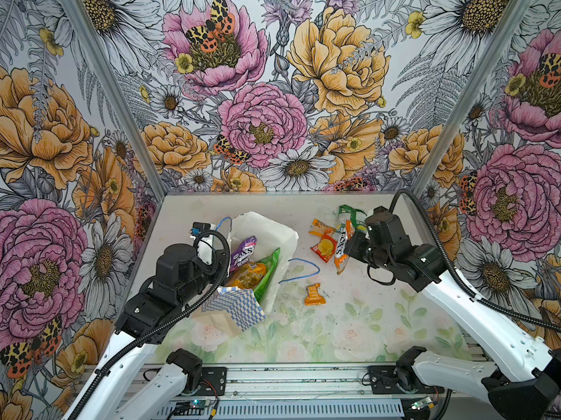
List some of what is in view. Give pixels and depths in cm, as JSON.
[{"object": "green Lays chips bag", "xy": [271, 262], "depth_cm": 84.1}, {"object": "purple candy bag", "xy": [243, 253], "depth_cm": 86.8}, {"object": "yellow mango candy bag", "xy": [251, 273], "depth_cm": 83.9}, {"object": "small orange snack packet", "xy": [313, 298], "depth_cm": 90.5}]
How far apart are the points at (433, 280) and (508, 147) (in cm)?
60.9
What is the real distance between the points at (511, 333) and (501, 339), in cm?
2.1
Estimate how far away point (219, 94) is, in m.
0.920
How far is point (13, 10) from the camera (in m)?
0.562
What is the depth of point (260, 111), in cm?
96.4
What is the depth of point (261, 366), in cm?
79.7
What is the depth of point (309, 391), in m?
0.746
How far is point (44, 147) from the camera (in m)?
0.634
